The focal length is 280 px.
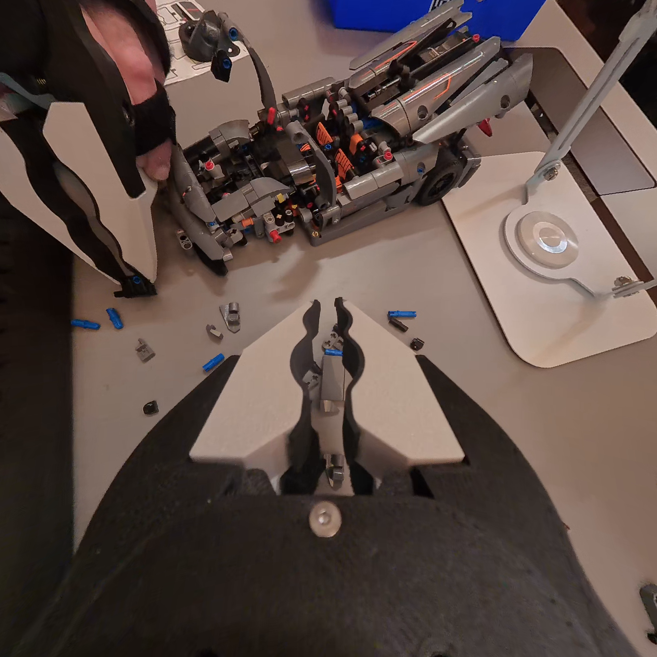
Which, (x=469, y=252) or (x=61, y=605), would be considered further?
(x=469, y=252)

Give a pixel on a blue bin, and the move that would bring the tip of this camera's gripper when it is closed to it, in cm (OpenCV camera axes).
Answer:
[387, 14], offset (7.2, -37.0, 18.5)

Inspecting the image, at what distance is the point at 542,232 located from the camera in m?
0.266

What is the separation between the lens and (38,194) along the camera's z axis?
145 mm

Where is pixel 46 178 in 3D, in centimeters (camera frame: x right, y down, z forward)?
(-15.1, -8.0, 14.7)

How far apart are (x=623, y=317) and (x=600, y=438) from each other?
0.119 metres

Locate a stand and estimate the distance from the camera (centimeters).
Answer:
(554, 256), 25.8 centimeters

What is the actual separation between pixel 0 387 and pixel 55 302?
0.195 feet

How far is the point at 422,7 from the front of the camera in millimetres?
336

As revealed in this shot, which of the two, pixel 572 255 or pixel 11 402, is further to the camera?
pixel 572 255

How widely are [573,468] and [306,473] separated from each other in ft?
0.665

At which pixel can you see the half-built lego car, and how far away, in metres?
[337,153], 0.233 metres

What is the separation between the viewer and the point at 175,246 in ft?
0.740

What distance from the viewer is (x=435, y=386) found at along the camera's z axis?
82 millimetres

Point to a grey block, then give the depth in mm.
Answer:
(332, 380), 200 mm

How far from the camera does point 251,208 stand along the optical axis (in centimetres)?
20.0

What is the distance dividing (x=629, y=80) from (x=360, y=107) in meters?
2.028

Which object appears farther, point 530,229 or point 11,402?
point 530,229

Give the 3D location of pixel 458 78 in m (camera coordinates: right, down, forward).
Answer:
(0.095, -0.184, 0.203)

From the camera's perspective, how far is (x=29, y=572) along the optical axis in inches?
5.52

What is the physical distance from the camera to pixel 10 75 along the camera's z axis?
112 millimetres
